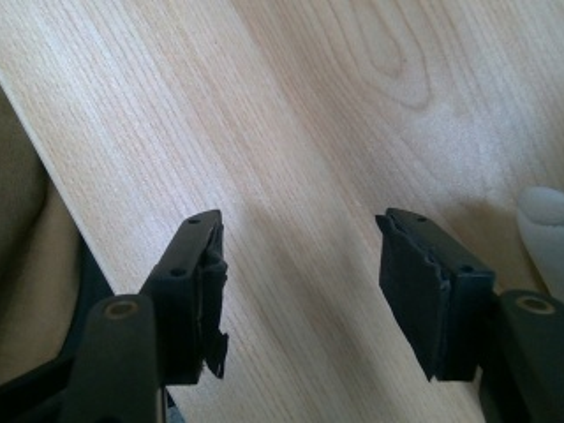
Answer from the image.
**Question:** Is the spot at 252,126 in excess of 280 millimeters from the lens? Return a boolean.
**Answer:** False

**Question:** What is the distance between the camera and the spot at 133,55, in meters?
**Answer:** Roughly 0.126 meters.

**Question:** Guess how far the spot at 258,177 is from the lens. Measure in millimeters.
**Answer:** Roughly 125 millimeters.

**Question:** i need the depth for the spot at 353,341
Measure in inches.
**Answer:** Roughly 4.9 inches.

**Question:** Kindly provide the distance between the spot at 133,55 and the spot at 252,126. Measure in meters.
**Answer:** Roughly 0.047 meters.

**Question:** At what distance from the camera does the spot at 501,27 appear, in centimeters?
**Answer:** Roughly 12.1 centimeters.

